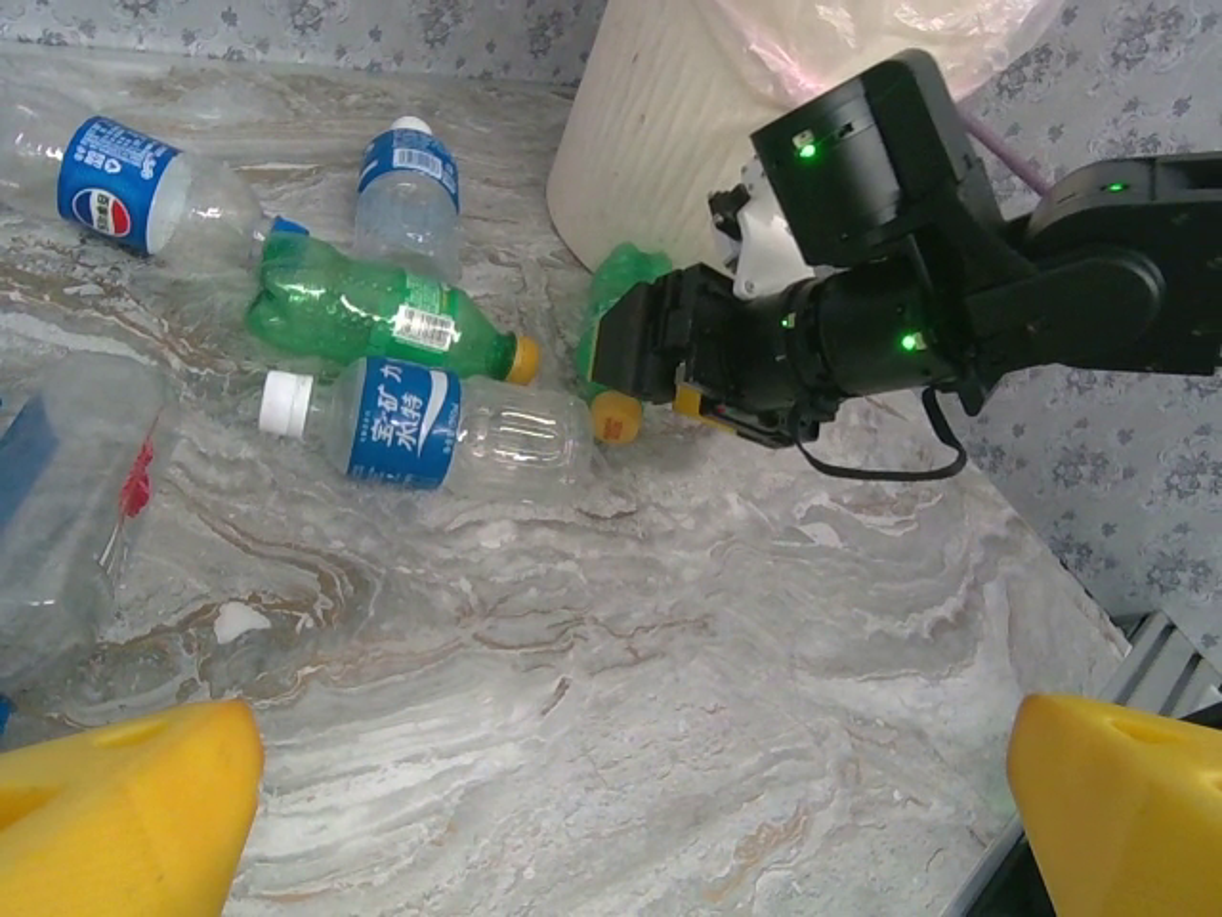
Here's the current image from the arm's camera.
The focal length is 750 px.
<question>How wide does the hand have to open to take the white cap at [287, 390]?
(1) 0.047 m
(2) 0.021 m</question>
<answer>(2)</answer>
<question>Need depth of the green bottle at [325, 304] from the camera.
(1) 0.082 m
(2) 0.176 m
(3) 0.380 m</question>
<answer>(3)</answer>
